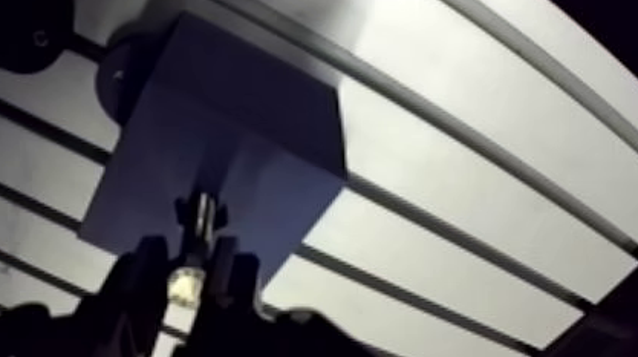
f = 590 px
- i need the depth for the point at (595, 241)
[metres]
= 0.309
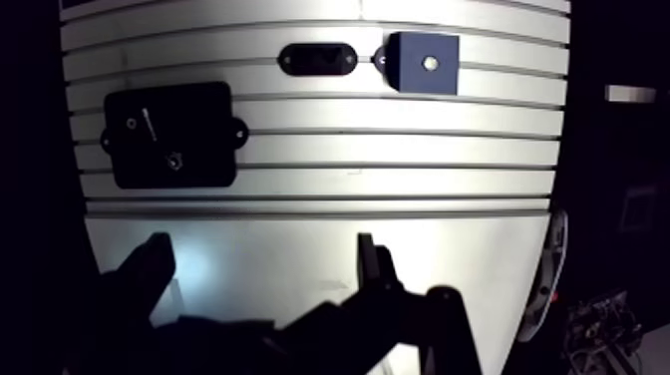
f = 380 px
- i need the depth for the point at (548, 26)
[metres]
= 0.466
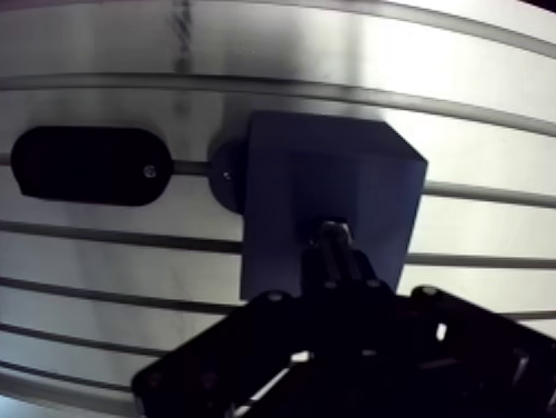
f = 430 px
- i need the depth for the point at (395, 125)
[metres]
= 0.233
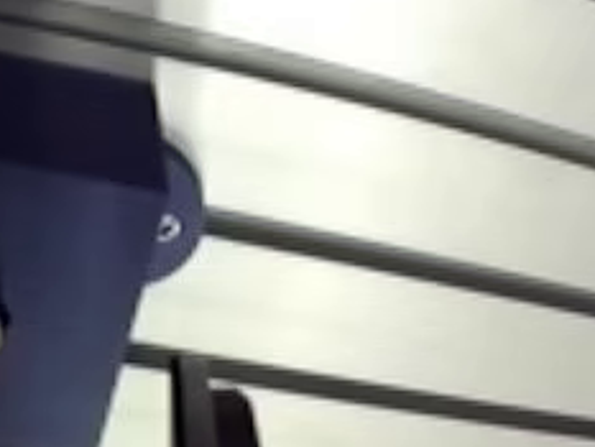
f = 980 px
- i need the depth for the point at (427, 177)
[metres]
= 0.289
